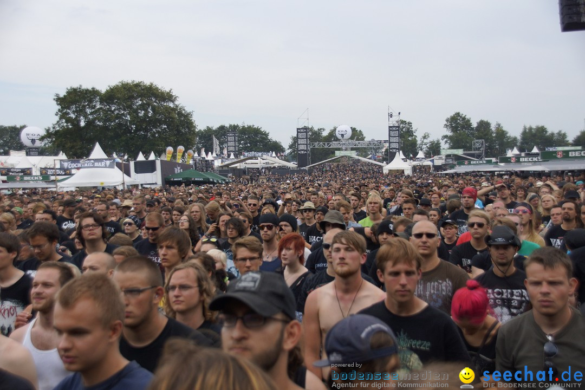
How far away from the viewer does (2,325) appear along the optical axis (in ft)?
14.5

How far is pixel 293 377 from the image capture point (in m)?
2.47

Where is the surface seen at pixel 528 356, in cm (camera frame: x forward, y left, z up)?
(298, -137, -94)

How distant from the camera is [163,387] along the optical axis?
1.36 meters

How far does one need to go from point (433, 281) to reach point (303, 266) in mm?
1527

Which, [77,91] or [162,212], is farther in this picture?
[77,91]

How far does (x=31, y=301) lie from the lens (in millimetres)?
4051

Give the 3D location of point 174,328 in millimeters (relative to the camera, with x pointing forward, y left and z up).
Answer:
(3160, 731, -825)

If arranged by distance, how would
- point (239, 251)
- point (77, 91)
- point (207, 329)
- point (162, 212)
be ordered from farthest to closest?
point (77, 91) > point (162, 212) > point (239, 251) > point (207, 329)

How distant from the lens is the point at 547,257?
3.15 meters

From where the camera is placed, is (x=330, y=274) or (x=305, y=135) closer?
(x=330, y=274)

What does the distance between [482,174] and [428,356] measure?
58024 mm

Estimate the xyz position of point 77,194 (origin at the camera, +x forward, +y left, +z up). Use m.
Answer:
(23.72, 9.96, 0.01)

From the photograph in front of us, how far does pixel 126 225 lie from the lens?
8539mm

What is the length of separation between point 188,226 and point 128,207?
498 centimetres

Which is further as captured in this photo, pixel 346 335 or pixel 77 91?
pixel 77 91

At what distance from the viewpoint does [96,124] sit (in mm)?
65312

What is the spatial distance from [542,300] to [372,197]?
5732 mm

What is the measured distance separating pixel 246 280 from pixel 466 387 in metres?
1.16

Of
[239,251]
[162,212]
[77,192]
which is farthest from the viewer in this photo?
[77,192]

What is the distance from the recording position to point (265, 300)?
214 cm

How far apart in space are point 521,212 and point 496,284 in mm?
2833

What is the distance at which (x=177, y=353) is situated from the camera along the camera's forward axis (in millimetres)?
1471
